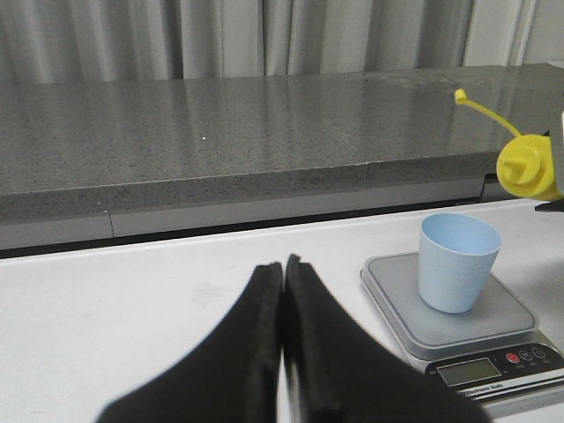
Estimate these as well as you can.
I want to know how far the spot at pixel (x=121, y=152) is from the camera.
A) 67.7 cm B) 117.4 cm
A)

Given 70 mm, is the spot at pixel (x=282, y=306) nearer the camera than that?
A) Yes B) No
B)

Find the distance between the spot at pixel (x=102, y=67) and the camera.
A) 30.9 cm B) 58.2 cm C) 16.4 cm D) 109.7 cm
D)

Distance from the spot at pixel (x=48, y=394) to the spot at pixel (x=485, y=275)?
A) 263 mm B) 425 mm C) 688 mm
B)

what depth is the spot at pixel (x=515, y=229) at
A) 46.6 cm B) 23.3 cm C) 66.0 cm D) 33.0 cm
C)

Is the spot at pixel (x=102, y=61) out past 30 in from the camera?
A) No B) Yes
B)

